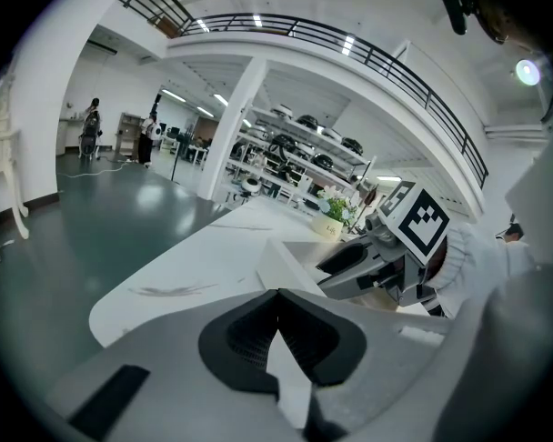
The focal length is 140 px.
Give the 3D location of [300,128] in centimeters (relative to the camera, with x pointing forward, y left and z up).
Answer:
(164.0, -32.4, 125.6)

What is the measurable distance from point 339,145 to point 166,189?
268.8cm

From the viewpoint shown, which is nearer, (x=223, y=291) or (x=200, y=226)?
(x=223, y=291)

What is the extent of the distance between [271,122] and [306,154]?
821 millimetres

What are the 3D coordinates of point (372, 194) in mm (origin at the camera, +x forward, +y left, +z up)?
(1854, -1490, 416)

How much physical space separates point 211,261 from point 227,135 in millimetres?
2051

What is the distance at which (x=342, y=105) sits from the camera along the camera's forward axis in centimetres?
196.1

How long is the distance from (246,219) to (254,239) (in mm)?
94

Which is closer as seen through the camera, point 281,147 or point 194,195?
point 281,147

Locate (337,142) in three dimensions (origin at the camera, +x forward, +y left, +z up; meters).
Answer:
(1.675, -0.861, 1.109)

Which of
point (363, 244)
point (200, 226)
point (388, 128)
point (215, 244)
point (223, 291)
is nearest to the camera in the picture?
point (223, 291)

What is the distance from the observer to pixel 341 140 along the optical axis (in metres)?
1.697

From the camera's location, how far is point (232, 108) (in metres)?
1.547

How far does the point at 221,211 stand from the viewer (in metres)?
1.990

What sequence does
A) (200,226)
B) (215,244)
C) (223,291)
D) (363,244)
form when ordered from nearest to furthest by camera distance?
(223,291) < (363,244) < (215,244) < (200,226)

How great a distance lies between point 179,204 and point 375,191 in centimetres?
286.8

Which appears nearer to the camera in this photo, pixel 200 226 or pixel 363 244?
pixel 363 244

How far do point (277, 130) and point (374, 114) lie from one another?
159.4cm

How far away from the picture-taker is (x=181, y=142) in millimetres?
2265

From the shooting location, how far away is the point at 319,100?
216.5cm

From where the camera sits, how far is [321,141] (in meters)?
1.769

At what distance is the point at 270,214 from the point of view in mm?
509

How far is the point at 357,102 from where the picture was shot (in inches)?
55.54
